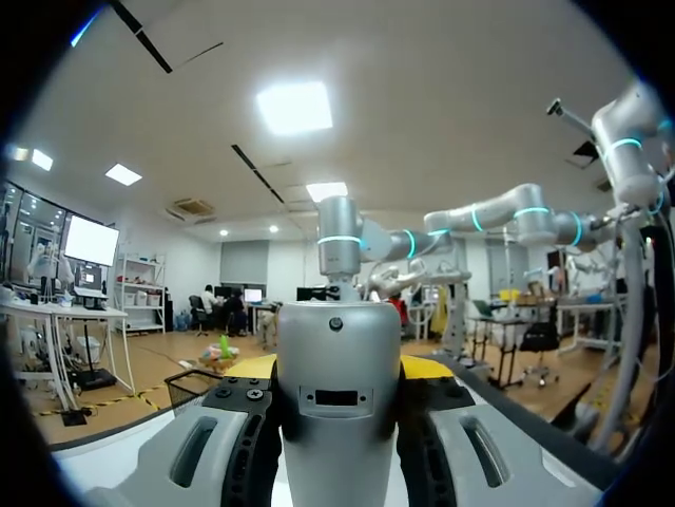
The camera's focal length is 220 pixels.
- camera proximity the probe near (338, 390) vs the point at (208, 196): probe near (338, 390)
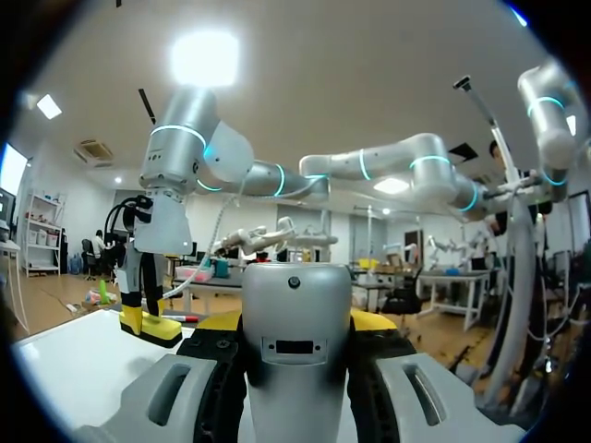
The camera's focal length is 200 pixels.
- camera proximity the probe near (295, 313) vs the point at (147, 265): probe near (295, 313)
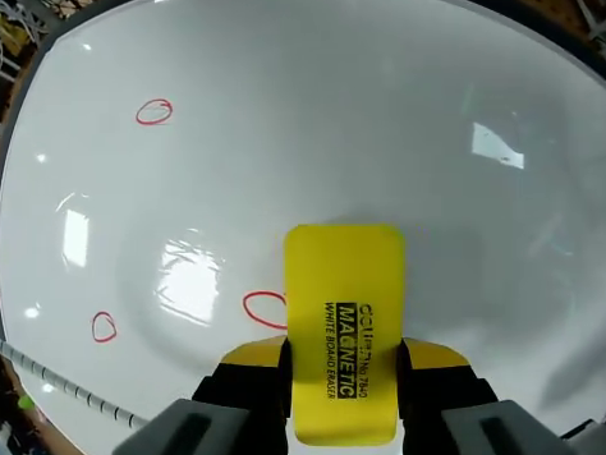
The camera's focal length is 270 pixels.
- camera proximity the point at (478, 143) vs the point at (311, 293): point at (311, 293)
